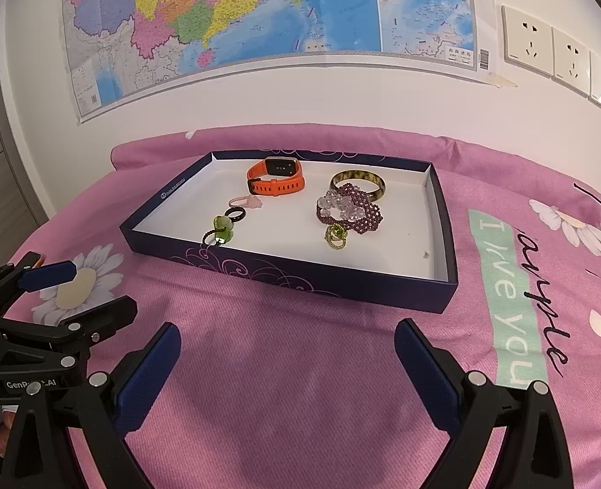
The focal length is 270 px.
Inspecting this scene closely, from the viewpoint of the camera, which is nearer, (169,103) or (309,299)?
(309,299)

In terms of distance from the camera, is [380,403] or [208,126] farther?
[208,126]

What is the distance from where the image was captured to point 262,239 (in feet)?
0.768

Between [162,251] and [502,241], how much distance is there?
320 millimetres

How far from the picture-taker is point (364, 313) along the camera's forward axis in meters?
0.168

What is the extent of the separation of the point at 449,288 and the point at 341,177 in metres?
0.194

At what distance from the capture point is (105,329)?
0.105 m

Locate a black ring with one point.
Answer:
(236, 213)

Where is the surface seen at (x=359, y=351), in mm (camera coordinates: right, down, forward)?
(36, 64, 148)

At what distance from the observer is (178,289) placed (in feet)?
0.645

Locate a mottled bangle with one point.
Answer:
(358, 181)

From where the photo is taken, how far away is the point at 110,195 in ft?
1.170

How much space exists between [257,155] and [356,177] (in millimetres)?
131

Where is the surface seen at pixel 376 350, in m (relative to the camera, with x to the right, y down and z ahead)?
(0.047, 0.064, 0.147)

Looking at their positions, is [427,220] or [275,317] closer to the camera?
[275,317]

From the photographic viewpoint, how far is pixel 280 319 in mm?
171

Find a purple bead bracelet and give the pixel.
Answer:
(350, 211)

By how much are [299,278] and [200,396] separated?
3.96 inches

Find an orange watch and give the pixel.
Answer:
[276, 179]

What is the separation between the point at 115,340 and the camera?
6.18 inches

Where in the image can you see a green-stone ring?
(337, 237)

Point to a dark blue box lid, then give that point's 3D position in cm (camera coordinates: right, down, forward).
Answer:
[285, 274], at (-1.0, 2.0, 17.9)

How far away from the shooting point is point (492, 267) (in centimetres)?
18.3
